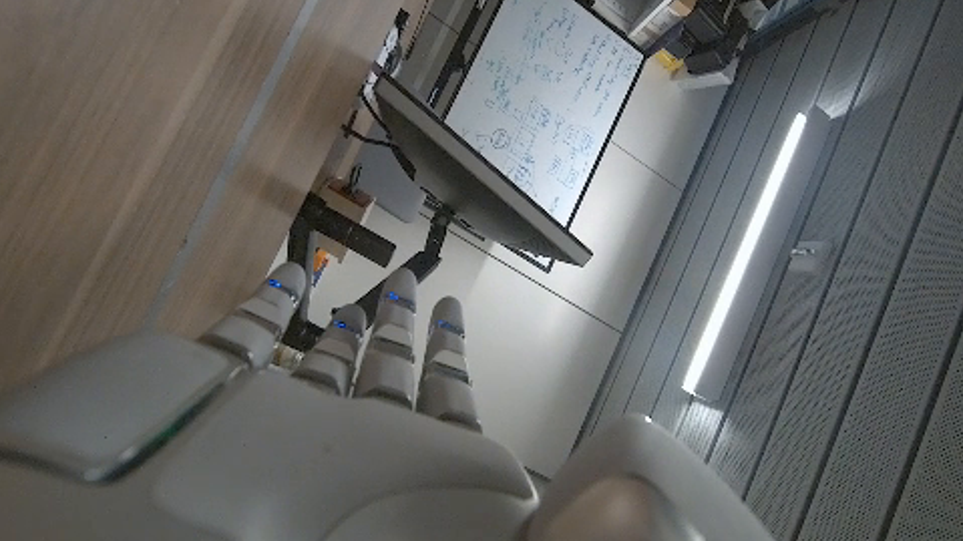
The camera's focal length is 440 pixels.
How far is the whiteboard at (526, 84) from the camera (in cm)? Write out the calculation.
Physical size: about 76.6 cm
Endpoints: (473, 59), (612, 126)
Size in the image = sqrt((612 - 473)^2 + (126 - 59)^2) = 154 px
Depth = focal length * physical size / size in the image = 440 * 76.6 / 154 = 218.9 cm
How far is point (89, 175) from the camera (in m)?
0.171
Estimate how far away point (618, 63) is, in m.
2.270
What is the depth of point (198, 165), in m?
0.248
